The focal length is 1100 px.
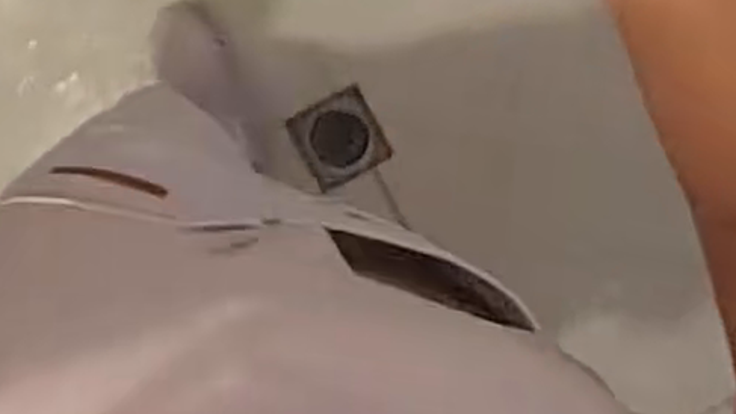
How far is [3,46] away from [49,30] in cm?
5.6

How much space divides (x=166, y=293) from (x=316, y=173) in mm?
1003

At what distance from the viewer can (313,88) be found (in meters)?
1.39

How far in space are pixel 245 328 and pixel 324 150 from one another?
3.422 ft

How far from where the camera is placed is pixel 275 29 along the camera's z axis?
1.37m

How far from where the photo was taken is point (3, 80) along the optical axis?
4.345 ft

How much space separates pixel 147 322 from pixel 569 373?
0.14 metres

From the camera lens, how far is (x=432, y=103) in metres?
1.35

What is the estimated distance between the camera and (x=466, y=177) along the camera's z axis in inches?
53.16

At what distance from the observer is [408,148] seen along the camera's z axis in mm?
1377

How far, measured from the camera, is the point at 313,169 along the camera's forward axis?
1.39 meters

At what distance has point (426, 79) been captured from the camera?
134.8 centimetres

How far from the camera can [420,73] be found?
135.0 cm

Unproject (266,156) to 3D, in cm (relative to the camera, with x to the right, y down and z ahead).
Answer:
(-12.6, -6.3, 137.3)

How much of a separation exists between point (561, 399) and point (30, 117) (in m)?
1.12

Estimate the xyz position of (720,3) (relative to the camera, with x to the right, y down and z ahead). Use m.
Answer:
(0.112, -0.065, 0.352)

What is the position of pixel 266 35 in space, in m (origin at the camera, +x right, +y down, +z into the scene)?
(-0.127, -0.215, 1.373)
